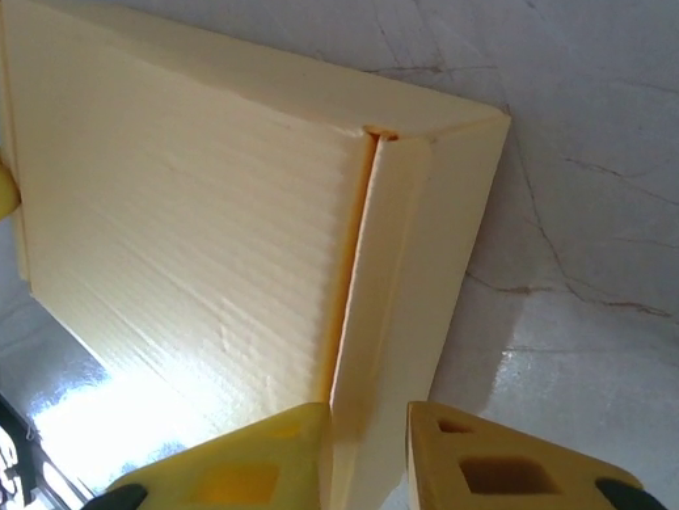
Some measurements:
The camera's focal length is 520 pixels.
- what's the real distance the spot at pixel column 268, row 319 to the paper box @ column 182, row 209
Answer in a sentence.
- The paper box @ column 182, row 209 lies at a distance from the spot at pixel column 268, row 319 of about 33 millimeters.
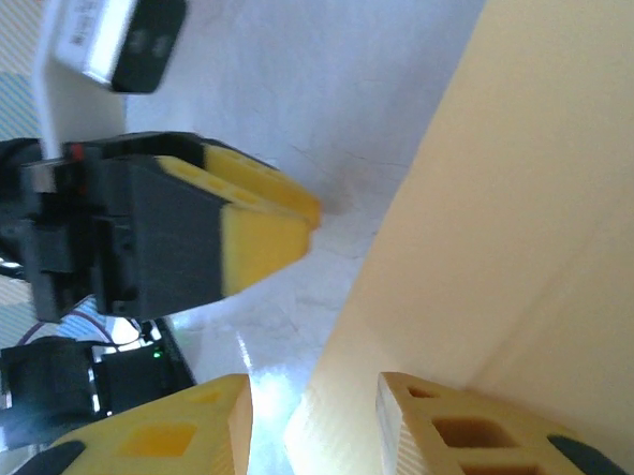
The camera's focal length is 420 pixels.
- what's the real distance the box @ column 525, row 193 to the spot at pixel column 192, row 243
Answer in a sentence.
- The spot at pixel column 192, row 243 lies at a distance from the box @ column 525, row 193 of about 114 millimeters.
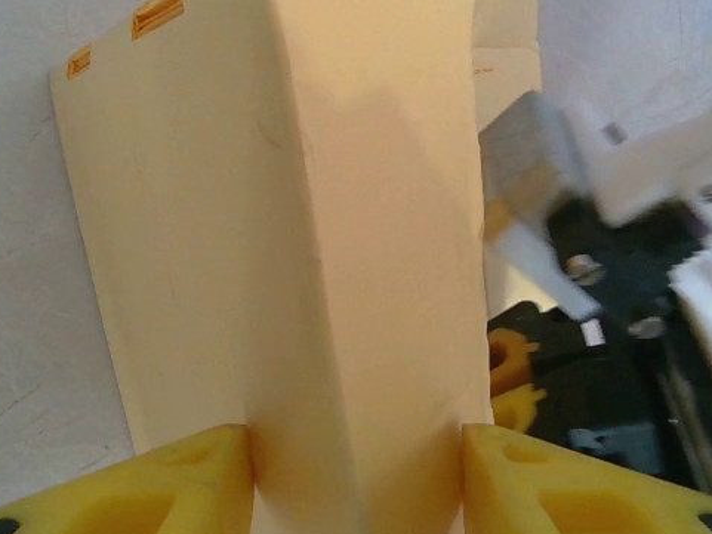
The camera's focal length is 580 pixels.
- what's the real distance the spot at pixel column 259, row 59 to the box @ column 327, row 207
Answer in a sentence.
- The box @ column 327, row 207 lies at a distance from the spot at pixel column 259, row 59 of about 19 millimeters.
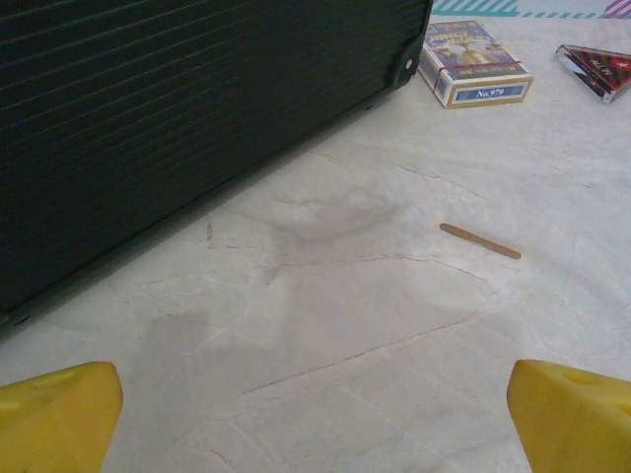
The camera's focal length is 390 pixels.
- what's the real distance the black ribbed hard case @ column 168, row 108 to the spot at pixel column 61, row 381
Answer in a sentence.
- The spot at pixel column 61, row 381 lies at a distance from the black ribbed hard case @ column 168, row 108 of about 96 millimeters.
